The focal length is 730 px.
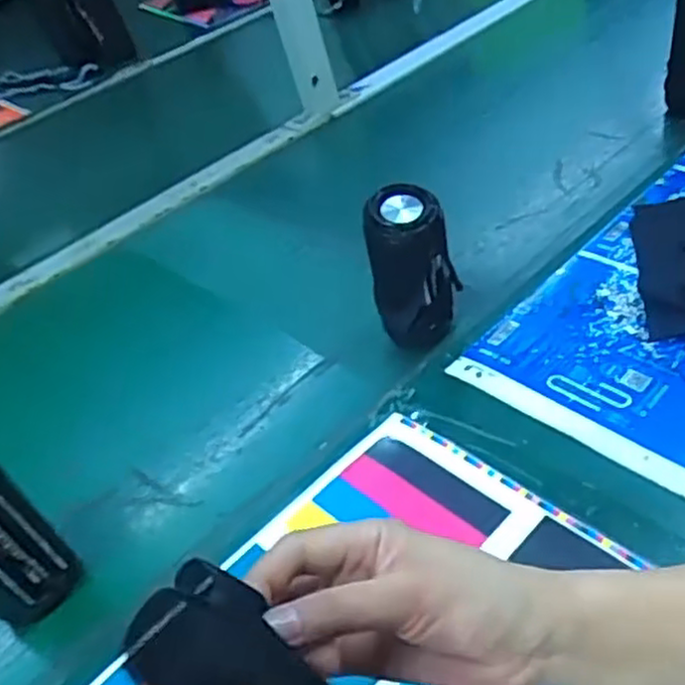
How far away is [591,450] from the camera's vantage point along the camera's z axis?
50.9cm

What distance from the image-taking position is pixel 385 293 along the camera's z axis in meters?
0.597

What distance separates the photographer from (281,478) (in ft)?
1.942

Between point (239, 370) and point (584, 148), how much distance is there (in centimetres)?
47.4

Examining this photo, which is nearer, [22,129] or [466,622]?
[466,622]

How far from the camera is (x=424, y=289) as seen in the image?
0.596 meters

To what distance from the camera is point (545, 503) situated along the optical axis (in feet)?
1.606

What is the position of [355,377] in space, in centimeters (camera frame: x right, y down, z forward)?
(1.3, 3.1, 65.0)

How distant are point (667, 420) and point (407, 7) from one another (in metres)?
1.132

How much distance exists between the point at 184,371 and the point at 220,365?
1.50 inches

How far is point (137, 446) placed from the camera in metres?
0.658

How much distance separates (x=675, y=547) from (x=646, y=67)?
687 mm

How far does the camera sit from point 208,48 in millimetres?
1372

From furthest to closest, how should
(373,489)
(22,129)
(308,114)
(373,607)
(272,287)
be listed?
(22,129) → (308,114) → (272,287) → (373,489) → (373,607)

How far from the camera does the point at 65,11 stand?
4.219ft

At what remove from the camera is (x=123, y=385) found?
73.2 centimetres

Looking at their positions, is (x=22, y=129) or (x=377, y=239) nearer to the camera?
(x=377, y=239)

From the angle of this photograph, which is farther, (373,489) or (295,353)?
(295,353)

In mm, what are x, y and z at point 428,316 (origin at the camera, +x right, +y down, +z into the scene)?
(74, -22, 619)

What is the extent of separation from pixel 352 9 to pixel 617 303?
0.960 metres

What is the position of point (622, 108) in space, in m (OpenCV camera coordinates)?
(0.347, -0.289, 0.868)

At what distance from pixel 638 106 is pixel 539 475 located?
56.7cm

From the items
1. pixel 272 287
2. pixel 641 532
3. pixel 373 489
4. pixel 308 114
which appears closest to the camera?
pixel 641 532
